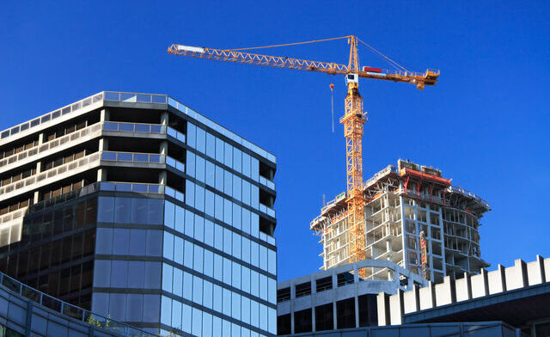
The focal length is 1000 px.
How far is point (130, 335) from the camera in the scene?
63906 mm

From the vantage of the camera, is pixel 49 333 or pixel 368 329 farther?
pixel 368 329

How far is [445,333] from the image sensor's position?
224ft

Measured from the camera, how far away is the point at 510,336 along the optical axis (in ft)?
222

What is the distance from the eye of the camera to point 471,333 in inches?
2643

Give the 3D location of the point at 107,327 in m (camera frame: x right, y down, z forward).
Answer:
(-10.54, 10.00, 63.16)

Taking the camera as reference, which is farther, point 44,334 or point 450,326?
point 450,326

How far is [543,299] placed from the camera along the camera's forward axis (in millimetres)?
79938

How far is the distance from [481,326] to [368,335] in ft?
25.7

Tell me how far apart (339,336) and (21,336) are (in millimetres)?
24250

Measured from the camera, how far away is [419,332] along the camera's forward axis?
68938 mm

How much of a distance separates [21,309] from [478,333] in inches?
1197

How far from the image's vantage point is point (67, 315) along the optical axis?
5772 cm

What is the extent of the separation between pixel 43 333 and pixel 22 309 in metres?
2.21

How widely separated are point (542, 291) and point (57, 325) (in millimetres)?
40532

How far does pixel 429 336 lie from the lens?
68375 millimetres

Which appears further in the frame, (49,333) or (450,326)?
(450,326)

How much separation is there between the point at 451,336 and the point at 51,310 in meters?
27.2

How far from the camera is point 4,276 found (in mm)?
53750

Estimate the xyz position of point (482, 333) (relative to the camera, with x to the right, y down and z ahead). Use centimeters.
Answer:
(1381, 1101, 6662)

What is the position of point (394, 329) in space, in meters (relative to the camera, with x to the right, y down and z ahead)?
(8.33, 11.19, 69.56)
